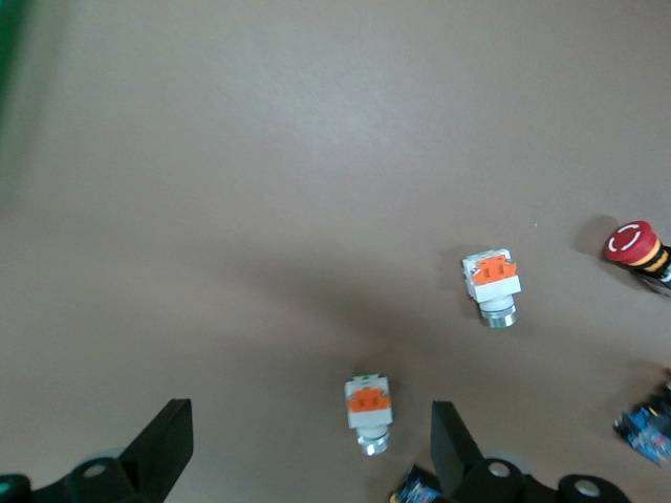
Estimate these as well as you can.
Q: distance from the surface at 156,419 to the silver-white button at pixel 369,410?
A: Roughly 24.8 centimeters
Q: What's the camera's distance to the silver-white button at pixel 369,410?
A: Roughly 34.9 centimeters
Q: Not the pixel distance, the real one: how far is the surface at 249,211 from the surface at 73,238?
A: Roughly 16.2 centimeters
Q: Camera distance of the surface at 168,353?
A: Roughly 37.8 centimeters
